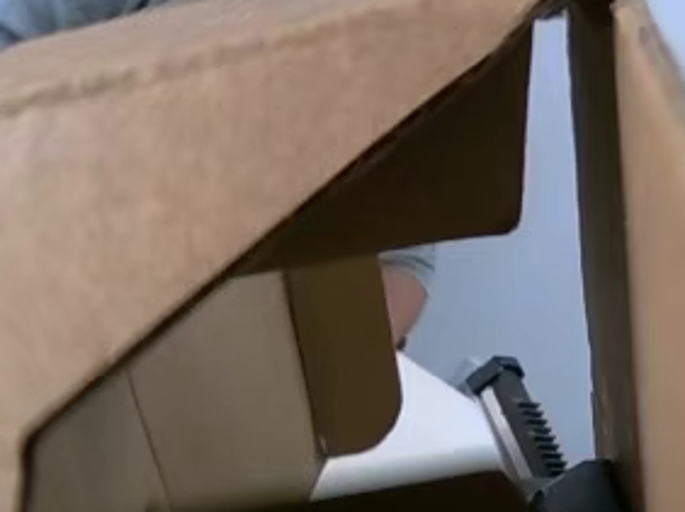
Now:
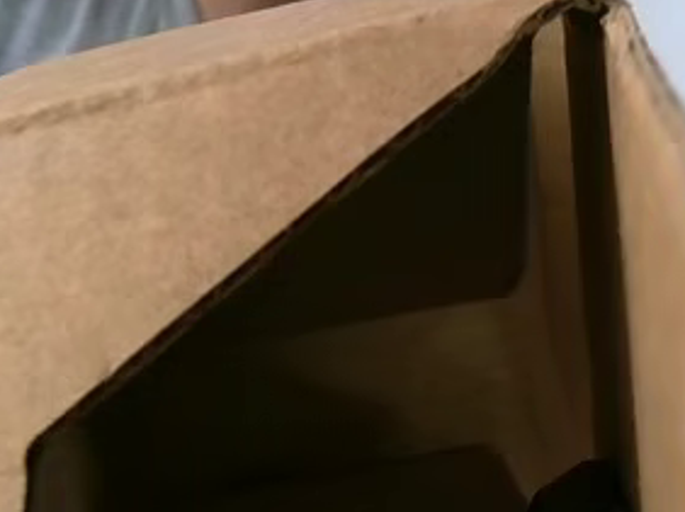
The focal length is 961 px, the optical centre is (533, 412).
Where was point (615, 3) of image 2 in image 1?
on the gripper
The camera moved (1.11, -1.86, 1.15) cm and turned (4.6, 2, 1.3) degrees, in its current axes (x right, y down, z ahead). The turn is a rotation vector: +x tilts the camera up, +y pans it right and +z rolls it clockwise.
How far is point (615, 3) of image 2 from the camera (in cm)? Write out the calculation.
In image 1: it moves with the camera, so can't triangulate
Depth by eye ≈ 6.1 cm
